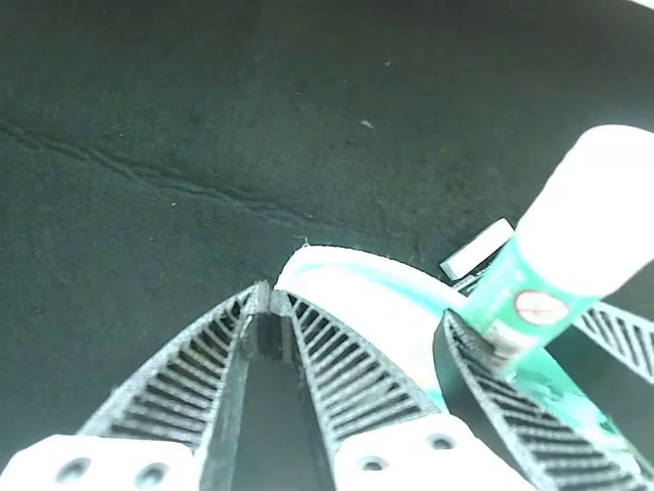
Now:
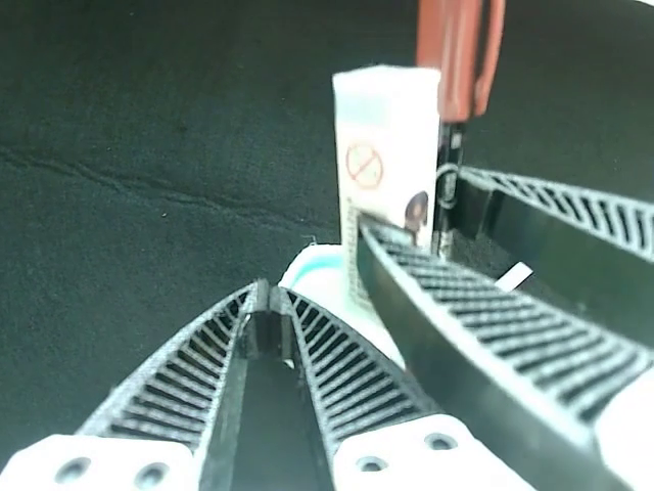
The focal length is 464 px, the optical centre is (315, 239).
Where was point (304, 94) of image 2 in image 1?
[319, 90]
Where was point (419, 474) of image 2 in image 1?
on the gripper
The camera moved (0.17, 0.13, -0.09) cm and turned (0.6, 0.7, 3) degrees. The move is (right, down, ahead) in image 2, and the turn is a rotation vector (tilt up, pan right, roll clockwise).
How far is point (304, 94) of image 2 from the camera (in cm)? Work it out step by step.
Match in image 1: (319, 90)
Lens distortion: small
With the camera's turn undone = (319, 90) rotated by (-0.6, -0.7, -3) degrees = (306, 95)
Disparity in x = 306 - 304 = 2 px, too small to triangulate
Depth by eye ≈ 35.7 cm
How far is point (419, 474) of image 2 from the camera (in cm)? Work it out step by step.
Match in image 1: it moves with the camera, so can't triangulate
Depth by eye ≈ 6.8 cm
